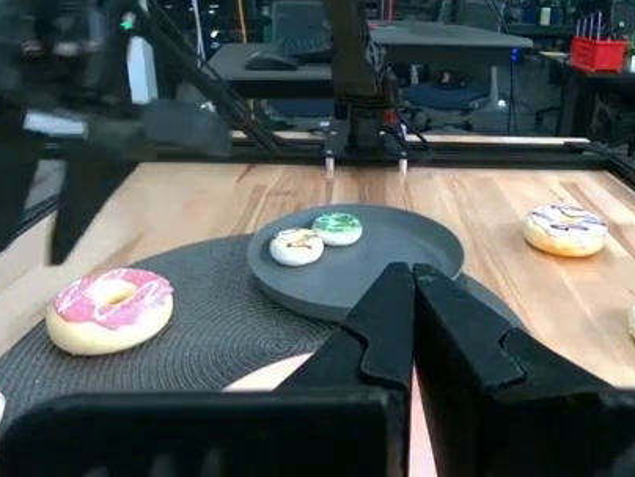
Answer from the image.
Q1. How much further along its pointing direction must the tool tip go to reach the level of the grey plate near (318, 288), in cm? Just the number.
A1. 27.8

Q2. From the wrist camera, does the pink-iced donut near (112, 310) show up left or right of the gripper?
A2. left

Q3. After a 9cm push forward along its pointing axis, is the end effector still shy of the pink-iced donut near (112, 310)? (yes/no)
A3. yes

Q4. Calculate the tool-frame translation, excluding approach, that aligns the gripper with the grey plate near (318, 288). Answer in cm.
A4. left: 5.1 / down: 16.8

